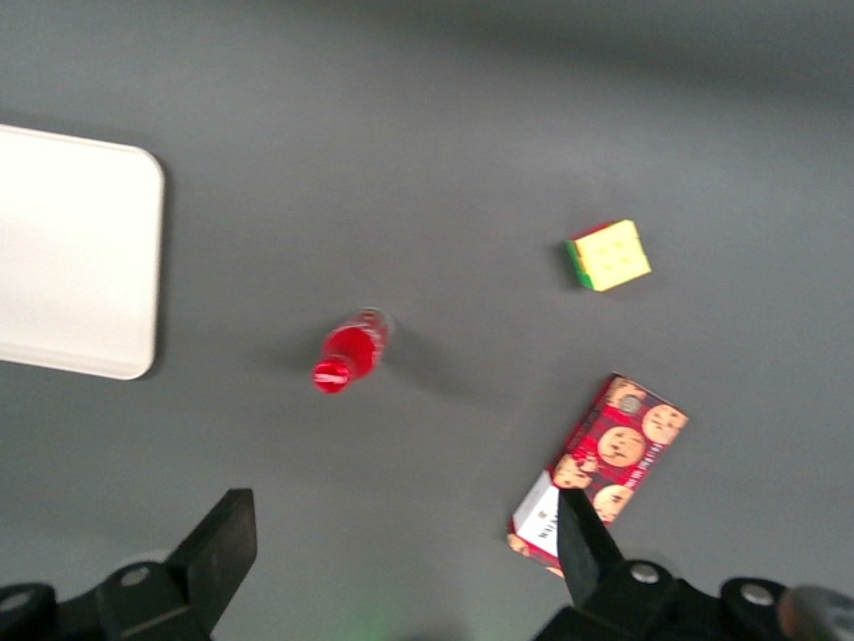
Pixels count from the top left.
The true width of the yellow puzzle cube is 6.7 cm.
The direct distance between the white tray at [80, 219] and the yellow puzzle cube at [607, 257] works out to 58.3 cm.
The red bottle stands 18.7 cm high.
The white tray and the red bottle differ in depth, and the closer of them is the red bottle.
